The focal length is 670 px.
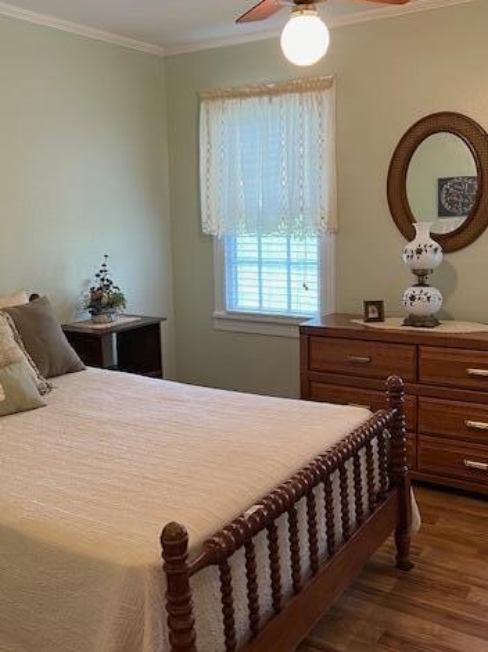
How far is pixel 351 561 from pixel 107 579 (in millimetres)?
1047

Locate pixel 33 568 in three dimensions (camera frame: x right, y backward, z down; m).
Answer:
(-0.57, -1.82, 0.65)

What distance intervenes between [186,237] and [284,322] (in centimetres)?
99

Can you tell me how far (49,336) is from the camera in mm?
3318

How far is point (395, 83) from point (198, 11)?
1205mm

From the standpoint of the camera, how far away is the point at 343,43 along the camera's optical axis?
157 inches

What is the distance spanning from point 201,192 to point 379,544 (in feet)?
9.11

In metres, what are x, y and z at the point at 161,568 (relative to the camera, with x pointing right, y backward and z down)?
(-0.20, -1.67, 0.60)

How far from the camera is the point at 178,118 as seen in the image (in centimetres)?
469

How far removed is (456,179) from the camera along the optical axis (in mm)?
3773

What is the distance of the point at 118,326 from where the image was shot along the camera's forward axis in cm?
392

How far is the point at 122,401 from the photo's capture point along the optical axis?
2.98 meters

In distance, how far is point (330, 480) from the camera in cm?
237

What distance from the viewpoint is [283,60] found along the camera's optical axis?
421 centimetres

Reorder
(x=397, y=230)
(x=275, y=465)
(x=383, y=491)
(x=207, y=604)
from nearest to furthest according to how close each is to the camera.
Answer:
(x=207, y=604) → (x=275, y=465) → (x=383, y=491) → (x=397, y=230)

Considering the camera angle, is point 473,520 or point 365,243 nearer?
point 473,520

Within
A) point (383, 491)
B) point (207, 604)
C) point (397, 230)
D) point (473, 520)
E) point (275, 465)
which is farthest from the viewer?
point (397, 230)

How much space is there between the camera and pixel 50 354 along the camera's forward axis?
3.30 meters

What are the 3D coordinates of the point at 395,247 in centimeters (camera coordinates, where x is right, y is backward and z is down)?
(90, -404, -47)

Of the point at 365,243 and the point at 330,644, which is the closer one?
the point at 330,644

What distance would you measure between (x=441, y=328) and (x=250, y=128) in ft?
5.92

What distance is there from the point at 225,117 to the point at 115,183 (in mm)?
862

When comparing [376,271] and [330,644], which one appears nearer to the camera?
[330,644]
